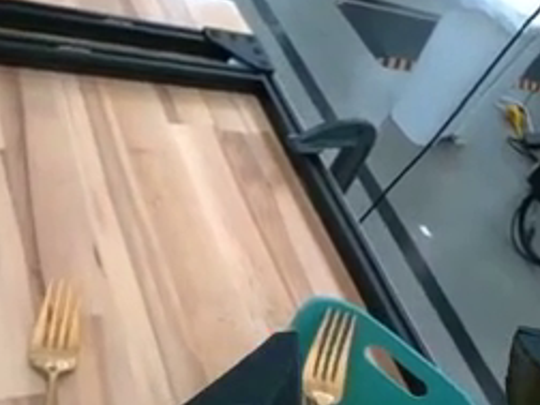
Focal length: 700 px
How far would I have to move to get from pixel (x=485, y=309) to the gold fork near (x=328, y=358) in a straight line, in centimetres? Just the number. 169.3
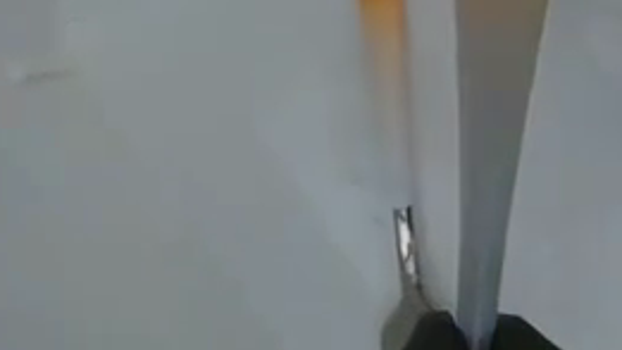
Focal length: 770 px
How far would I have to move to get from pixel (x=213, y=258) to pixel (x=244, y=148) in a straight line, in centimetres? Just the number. 3.0
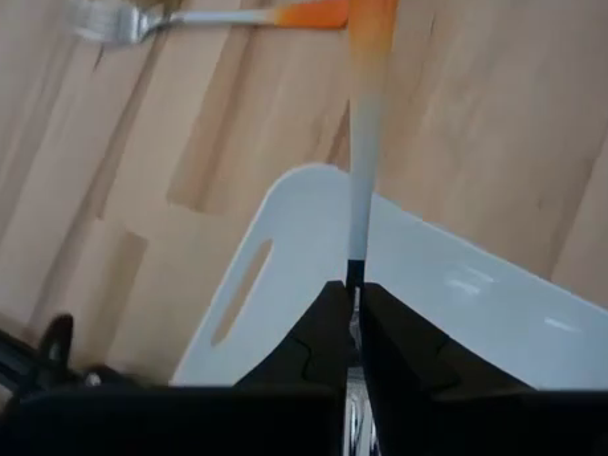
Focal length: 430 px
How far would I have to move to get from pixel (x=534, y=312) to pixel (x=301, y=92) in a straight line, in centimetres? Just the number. 18.4
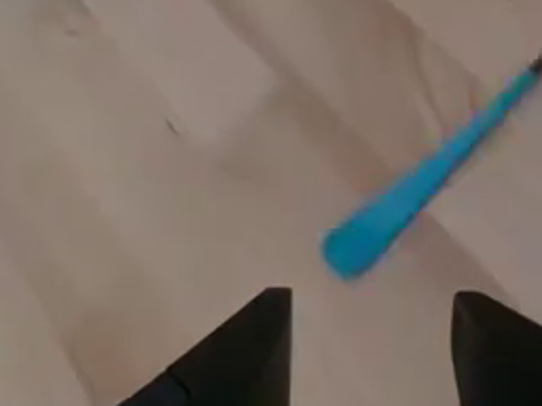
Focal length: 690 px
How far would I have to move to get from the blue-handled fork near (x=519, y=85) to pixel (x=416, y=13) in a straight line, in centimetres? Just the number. 5.1
